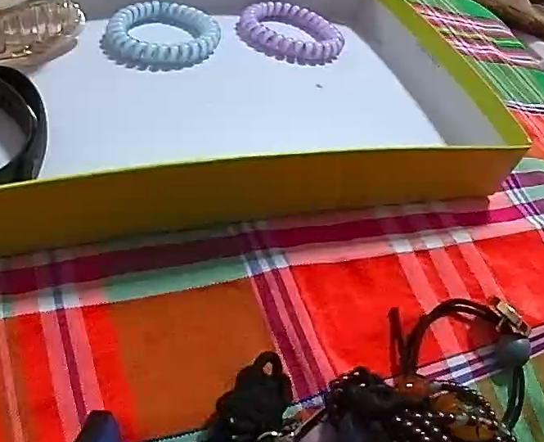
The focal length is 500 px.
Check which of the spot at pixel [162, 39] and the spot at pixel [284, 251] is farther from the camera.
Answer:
the spot at pixel [162, 39]
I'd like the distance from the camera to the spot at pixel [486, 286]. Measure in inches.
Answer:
7.1 in
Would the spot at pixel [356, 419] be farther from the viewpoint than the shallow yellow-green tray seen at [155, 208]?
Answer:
no
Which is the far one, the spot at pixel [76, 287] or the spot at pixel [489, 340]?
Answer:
the spot at pixel [489, 340]
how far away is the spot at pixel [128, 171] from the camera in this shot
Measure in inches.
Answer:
5.0 in
